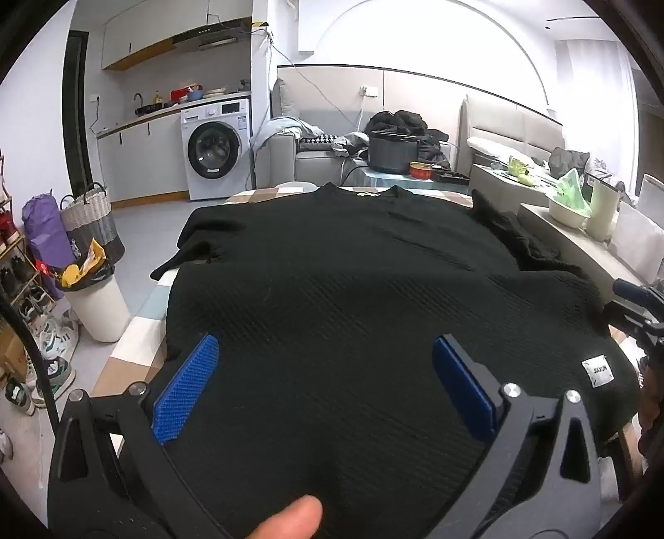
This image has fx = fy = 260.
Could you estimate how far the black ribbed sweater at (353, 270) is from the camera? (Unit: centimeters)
The black ribbed sweater at (353, 270) lies at roughly 30.4 cm from the camera.
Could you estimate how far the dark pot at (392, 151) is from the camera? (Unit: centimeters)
The dark pot at (392, 151) lies at roughly 142.9 cm from the camera.
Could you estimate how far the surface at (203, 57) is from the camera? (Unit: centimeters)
The surface at (203, 57) lies at roughly 214.5 cm from the camera.
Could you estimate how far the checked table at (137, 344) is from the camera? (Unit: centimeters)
The checked table at (137, 344) lies at roughly 25.1 cm from the camera.
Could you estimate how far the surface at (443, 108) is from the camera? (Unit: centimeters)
The surface at (443, 108) lies at roughly 258.2 cm from the camera.
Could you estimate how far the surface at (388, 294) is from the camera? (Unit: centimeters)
The surface at (388, 294) lies at roughly 29.0 cm from the camera.
